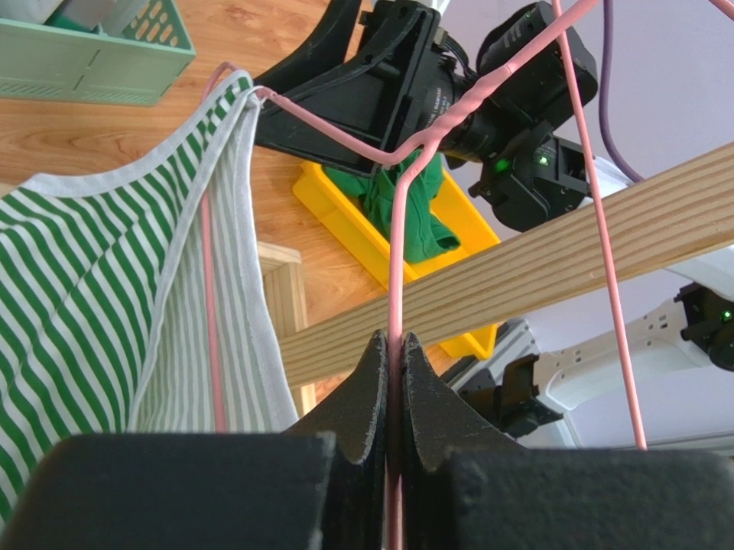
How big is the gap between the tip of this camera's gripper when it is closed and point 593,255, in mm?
174

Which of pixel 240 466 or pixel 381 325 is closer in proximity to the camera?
pixel 240 466

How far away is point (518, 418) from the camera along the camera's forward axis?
2.019 feet

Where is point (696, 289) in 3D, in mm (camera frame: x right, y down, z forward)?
(326, 15, 468)

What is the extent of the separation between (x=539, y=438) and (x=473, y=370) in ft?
0.698

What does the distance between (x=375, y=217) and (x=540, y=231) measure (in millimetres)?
379

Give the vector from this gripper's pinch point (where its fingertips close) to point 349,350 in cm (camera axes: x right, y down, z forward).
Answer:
(-2.3, 4.0, 25.1)

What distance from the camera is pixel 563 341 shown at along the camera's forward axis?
916 millimetres

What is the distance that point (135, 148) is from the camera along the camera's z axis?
1.597 feet

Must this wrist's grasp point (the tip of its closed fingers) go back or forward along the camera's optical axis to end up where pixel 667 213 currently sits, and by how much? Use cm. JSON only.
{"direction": "forward", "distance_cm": 9.8}

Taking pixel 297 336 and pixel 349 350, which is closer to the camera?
pixel 349 350

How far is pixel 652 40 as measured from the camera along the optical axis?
72.2 cm

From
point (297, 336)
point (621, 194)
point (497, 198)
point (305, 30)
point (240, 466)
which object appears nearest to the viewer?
point (240, 466)

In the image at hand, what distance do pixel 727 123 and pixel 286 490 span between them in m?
0.875

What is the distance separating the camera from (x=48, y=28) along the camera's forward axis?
367 mm

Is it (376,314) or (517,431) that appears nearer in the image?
(376,314)

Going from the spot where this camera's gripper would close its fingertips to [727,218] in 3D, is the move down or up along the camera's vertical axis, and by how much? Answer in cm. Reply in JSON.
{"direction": "up", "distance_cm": 4.8}

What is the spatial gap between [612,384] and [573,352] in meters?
0.057

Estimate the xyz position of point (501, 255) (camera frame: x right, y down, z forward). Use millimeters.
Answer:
(87, -12, 314)

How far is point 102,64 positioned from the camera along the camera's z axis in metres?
0.425

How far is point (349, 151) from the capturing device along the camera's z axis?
0.989ft

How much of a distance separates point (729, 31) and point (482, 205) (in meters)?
0.446

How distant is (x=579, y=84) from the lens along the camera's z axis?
1.027ft

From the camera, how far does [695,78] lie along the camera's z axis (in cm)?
69.9

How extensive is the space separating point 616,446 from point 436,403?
945mm

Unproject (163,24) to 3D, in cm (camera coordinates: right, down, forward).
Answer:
(-18.9, -23.3, 47.2)

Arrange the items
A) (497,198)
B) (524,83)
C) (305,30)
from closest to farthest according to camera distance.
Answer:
1. (524,83)
2. (497,198)
3. (305,30)
